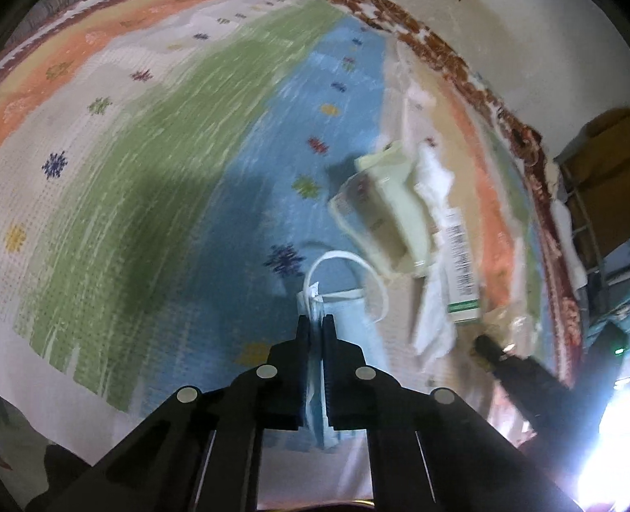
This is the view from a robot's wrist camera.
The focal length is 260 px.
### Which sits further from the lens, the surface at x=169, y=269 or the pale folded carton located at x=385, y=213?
the pale folded carton located at x=385, y=213

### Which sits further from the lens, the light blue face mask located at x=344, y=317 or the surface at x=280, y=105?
the surface at x=280, y=105

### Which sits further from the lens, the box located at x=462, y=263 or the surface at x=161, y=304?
the box located at x=462, y=263

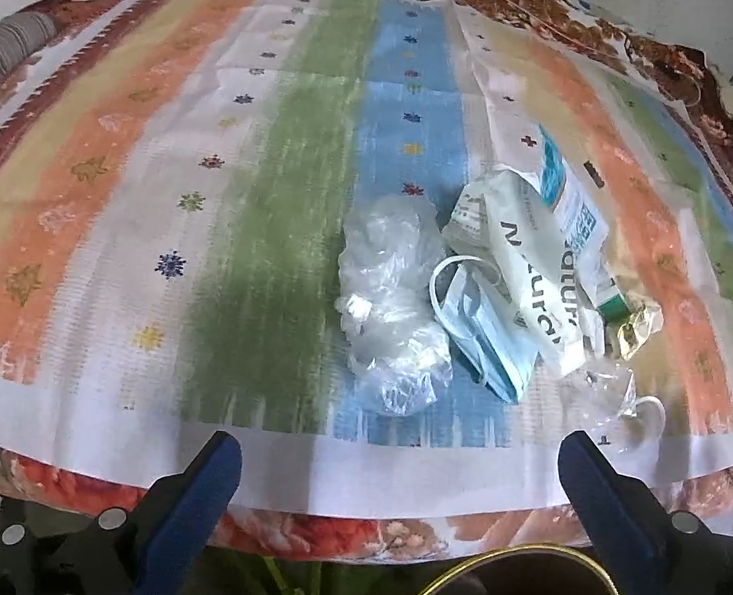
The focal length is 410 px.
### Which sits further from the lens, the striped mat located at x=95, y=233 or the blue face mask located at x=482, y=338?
the striped mat

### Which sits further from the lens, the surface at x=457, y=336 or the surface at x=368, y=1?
the surface at x=368, y=1

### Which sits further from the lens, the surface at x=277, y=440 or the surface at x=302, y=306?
the surface at x=302, y=306

